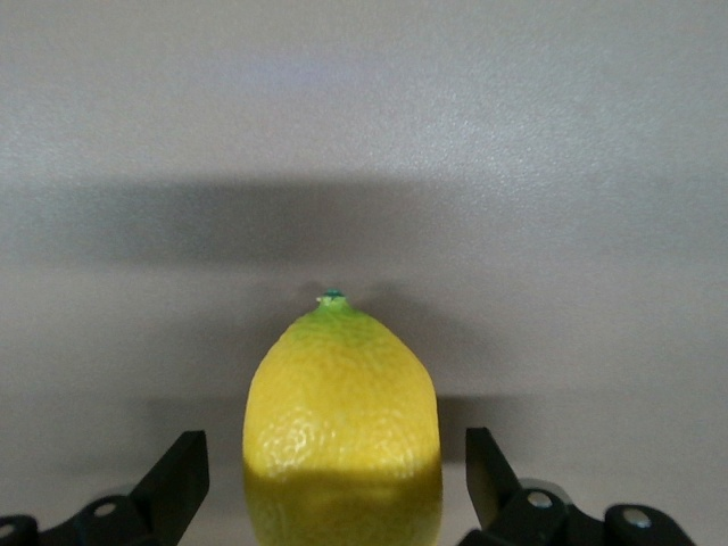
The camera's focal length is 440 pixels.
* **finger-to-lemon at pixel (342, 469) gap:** 5.9 centimeters
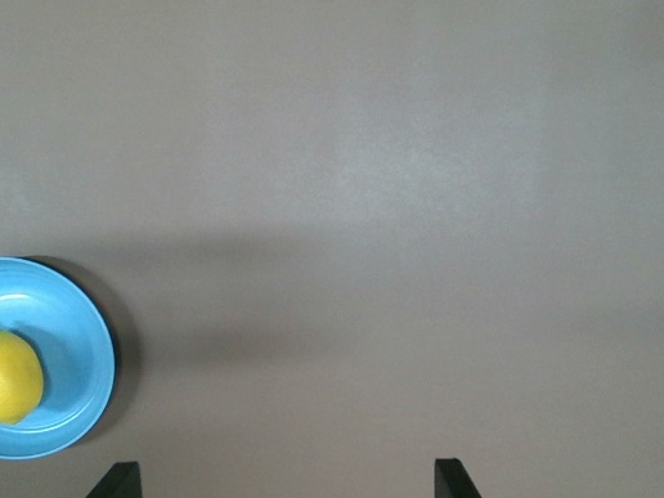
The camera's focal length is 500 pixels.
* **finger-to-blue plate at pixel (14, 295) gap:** 42.2 centimeters
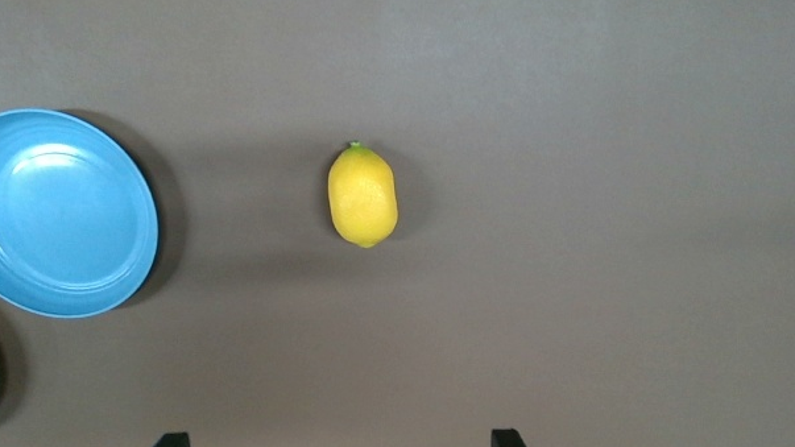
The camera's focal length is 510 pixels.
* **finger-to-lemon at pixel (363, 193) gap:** 28.2 centimeters
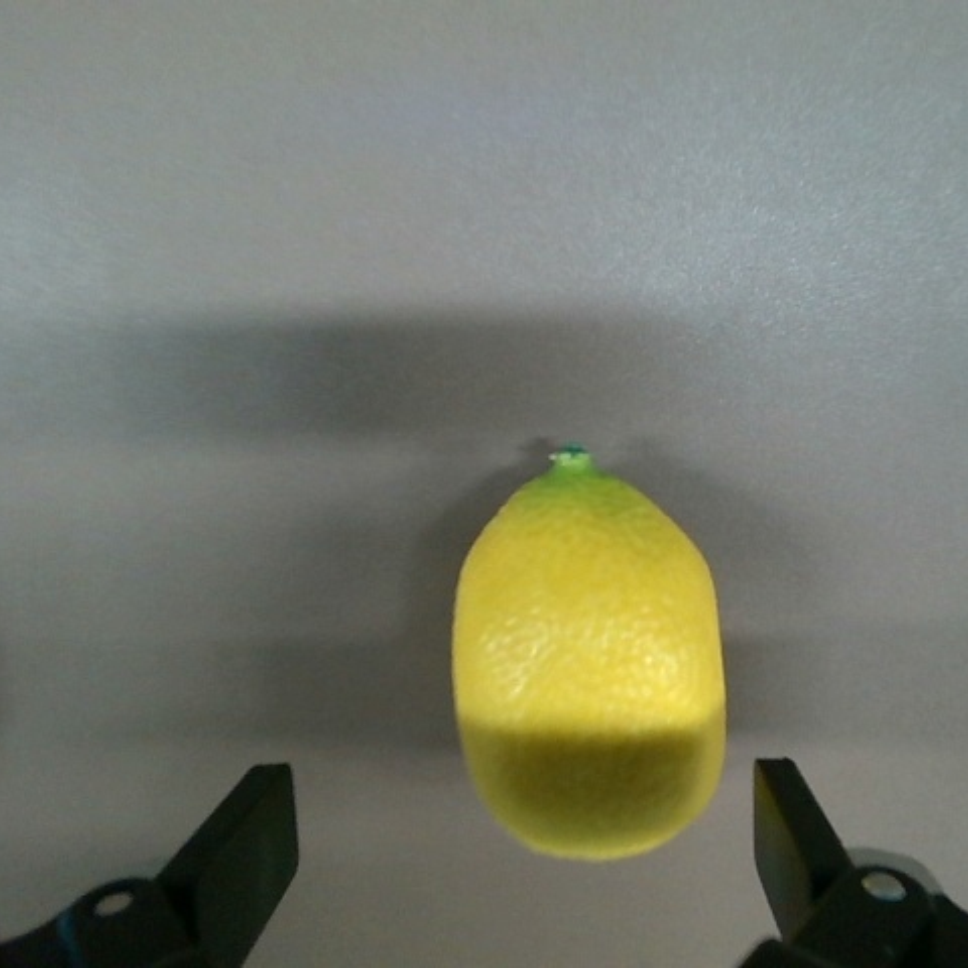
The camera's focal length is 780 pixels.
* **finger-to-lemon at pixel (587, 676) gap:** 3.2 centimeters
